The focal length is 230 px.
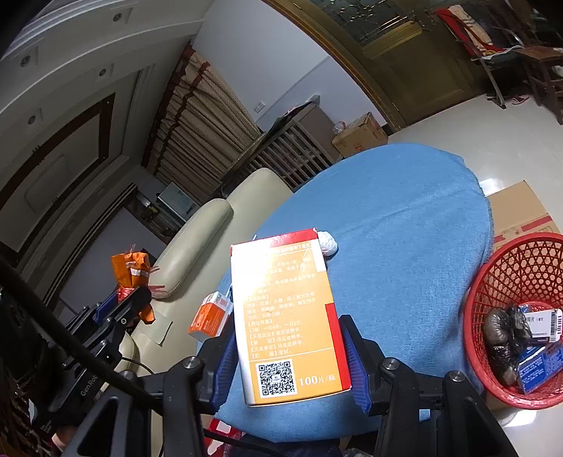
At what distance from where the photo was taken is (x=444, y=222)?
29.0cm

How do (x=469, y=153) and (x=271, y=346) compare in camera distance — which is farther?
(x=469, y=153)

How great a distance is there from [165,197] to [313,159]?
3.289m

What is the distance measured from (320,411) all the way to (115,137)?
4401mm

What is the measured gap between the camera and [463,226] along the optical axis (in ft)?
0.840

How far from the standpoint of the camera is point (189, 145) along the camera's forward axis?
11.849 ft

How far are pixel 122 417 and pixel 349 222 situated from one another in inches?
20.09

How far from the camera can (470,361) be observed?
0.531 ft

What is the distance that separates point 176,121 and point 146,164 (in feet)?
5.489

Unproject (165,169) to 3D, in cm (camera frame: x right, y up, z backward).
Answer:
(-235.6, 126.1, -427.9)

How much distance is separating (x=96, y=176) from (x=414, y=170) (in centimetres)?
478.4

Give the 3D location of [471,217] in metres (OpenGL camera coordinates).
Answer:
(0.273, 0.026, -0.254)

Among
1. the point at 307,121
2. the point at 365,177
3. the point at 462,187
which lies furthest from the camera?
the point at 307,121

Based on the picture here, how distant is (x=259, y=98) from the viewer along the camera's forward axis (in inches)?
106.47

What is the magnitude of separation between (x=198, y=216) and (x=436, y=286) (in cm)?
93.9

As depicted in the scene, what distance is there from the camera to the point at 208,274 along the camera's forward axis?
906mm

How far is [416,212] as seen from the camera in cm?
35.7

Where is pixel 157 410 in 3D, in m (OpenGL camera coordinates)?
(-0.042, -0.058, -0.051)

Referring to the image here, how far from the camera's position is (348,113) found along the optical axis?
2.408 m

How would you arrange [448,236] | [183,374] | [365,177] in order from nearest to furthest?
[183,374] → [448,236] → [365,177]

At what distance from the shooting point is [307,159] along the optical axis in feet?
7.760

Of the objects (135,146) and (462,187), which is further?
(135,146)

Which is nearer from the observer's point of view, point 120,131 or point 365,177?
point 365,177
